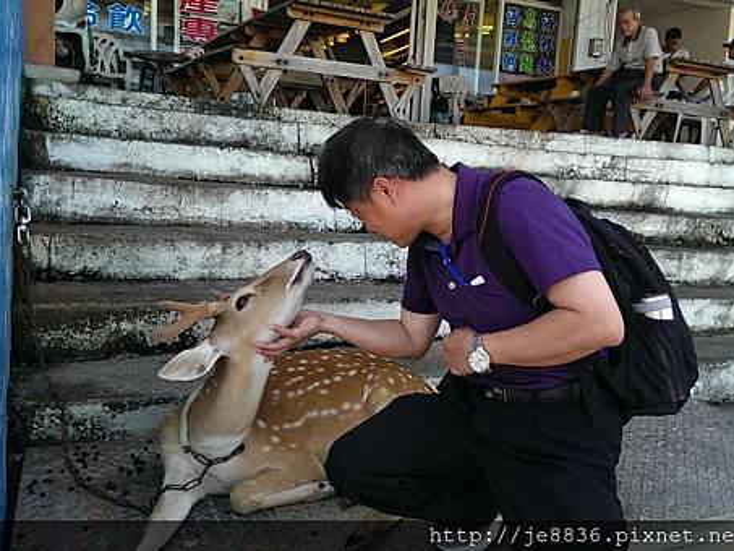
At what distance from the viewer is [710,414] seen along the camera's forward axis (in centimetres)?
393

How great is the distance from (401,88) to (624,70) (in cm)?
306

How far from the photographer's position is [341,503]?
2.64 meters

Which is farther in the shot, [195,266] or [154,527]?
[195,266]

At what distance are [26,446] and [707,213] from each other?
18.7ft

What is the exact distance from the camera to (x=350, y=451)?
7.50 feet

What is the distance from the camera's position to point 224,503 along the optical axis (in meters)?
2.54

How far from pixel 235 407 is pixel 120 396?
0.76 m

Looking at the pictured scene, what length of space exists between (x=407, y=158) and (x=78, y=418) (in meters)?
1.72

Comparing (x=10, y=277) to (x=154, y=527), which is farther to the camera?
(x=10, y=277)

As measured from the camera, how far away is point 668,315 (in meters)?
1.96

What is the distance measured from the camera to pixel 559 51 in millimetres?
14577

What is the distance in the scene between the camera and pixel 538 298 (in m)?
1.92

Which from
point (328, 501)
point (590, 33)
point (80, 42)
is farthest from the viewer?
point (590, 33)

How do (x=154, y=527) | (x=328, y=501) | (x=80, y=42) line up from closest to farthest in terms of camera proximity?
(x=154, y=527) < (x=328, y=501) < (x=80, y=42)

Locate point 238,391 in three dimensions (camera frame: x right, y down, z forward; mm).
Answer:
(-402, 364, 2380)

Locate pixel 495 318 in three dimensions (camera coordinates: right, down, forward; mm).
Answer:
(338, 113, 2016)

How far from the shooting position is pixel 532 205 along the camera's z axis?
185cm

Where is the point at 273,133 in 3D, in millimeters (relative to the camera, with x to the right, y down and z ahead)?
(-656, -989, 5294)

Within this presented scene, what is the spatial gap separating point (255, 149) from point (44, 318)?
2.25 m

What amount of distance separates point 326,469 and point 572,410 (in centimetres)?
79

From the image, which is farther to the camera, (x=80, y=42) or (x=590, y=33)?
(x=590, y=33)

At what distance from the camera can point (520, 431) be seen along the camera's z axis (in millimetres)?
2053
